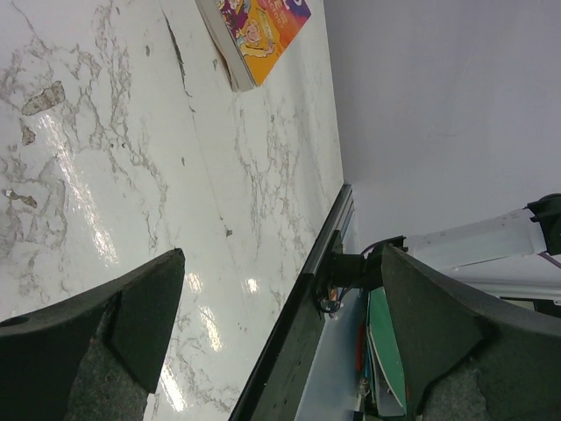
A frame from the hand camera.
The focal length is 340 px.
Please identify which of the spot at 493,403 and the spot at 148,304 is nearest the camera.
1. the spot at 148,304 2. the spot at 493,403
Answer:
2. the spot at 493,403
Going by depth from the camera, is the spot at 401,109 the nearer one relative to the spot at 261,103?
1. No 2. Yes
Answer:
1. No
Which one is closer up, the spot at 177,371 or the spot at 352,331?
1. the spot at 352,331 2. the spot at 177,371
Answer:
2. the spot at 177,371
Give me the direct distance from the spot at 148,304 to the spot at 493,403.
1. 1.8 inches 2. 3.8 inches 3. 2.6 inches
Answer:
2. 3.8 inches
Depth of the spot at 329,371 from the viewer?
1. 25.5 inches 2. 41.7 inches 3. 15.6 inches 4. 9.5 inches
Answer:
1. 25.5 inches
